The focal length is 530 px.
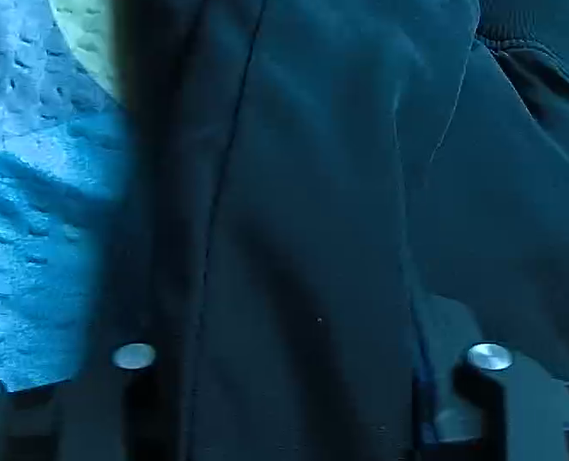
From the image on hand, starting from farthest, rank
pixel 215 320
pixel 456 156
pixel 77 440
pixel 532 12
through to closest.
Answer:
pixel 532 12 > pixel 456 156 > pixel 215 320 > pixel 77 440

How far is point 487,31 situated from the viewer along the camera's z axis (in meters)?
0.177

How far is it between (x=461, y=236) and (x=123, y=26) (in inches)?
4.00

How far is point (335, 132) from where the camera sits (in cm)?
10.8

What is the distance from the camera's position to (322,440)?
8.5 centimetres

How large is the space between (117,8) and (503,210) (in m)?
0.116

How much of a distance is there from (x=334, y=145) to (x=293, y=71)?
0.019 meters

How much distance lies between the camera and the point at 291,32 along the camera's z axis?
4.51 inches

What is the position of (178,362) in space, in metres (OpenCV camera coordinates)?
(-0.018, 0.022, 0.086)

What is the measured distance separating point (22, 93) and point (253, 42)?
0.054 meters

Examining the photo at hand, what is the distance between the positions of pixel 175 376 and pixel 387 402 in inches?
1.39

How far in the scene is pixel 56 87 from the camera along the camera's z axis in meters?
0.111

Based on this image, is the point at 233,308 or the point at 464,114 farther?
the point at 464,114

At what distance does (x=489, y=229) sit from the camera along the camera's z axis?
0.135 m

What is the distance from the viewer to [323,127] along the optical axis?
0.352 feet

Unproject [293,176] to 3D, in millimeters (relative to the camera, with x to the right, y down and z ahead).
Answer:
(2, -10, 101)

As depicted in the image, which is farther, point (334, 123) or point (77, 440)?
point (334, 123)

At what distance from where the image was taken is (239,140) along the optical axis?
0.102 m

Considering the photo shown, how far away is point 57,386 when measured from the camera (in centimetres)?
8.0

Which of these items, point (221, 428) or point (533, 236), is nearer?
point (221, 428)

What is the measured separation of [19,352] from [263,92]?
0.075 m

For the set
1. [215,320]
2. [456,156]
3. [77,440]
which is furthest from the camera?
[456,156]

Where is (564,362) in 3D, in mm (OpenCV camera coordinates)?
(82, 43, 141)
